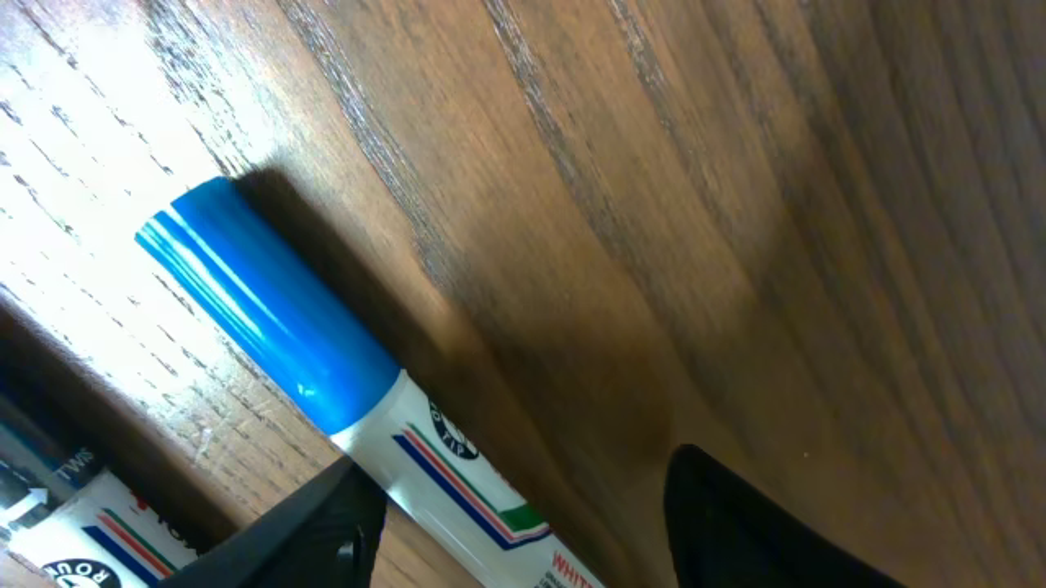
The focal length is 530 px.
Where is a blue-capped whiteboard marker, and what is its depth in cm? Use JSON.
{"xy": [278, 335], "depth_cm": 7.3}
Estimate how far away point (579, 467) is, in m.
0.101
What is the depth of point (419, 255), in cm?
8.5
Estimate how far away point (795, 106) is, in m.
0.081
